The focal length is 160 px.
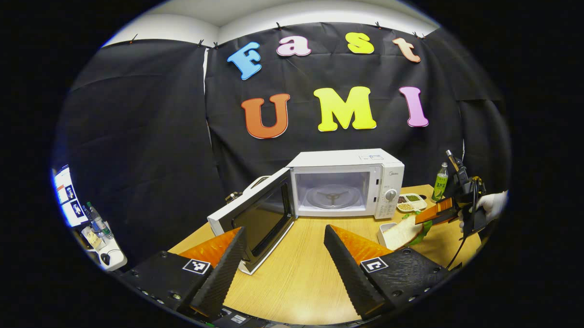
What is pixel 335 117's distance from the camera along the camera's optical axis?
2.693 feet

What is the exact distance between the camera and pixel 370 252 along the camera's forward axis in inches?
3.37

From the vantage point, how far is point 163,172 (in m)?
0.653

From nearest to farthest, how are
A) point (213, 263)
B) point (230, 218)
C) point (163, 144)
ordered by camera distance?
point (213, 263), point (230, 218), point (163, 144)

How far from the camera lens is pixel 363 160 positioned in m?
0.495

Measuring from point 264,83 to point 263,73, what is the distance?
86 mm

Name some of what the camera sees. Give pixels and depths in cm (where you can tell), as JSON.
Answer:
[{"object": "sandwich", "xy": [401, 232], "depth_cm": 31.6}, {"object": "white microwave oven", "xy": [347, 182], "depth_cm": 66.6}, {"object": "green bottle", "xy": [440, 182]}, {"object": "wooden counter", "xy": [294, 286]}]

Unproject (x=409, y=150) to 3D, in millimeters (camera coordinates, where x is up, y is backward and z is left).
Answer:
(91, -729, -707)

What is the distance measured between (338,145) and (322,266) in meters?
0.705

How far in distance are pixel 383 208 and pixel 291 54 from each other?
41.97 inches

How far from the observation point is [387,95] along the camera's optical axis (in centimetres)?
71.1

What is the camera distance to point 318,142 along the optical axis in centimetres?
86.7

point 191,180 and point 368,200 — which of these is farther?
point 191,180

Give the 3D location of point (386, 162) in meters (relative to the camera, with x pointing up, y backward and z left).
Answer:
(0.007, -0.439, -0.307)

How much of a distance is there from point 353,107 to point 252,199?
2.561 feet

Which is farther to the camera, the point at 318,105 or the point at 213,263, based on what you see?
the point at 318,105

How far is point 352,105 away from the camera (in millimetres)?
783

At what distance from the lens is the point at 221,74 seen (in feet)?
2.755
